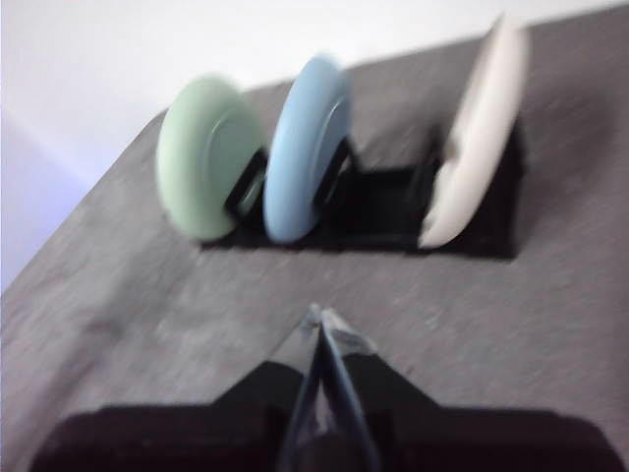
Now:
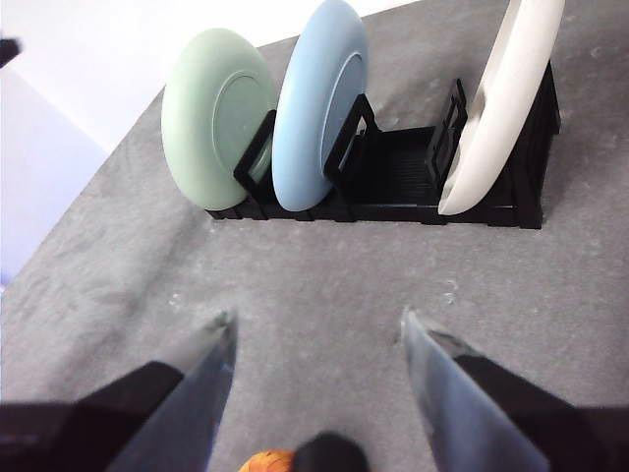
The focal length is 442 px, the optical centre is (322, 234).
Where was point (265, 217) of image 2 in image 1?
[253, 248]
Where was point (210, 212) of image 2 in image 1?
[197, 243]
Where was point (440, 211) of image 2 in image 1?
[421, 245]
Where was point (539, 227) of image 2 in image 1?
[513, 259]
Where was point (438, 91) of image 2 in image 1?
[416, 135]
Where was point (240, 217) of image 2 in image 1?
[227, 248]
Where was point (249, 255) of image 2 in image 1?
[237, 284]
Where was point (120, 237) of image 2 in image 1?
[104, 267]
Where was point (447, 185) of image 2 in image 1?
[427, 220]
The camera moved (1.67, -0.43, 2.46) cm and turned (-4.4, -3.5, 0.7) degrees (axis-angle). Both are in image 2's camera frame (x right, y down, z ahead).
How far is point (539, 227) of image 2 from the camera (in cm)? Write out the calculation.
In image 1: (513, 259)
Lens distortion: small
Corrected for the turn = (513, 259) rotated by (4.4, 3.5, -0.7) degrees = (546, 223)
Shift in x = 546 - 539 = 7 px, too small to triangulate
Estimated depth ≈ 35.4 cm
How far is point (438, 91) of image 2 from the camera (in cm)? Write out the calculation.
In image 1: (416, 135)
Lens distortion: small
Corrected for the turn = (416, 135) rotated by (4.4, 3.5, -0.7) degrees = (445, 95)
Shift in x = 445 - 438 = 7 px, too small to triangulate
Estimated depth ≈ 51.9 cm
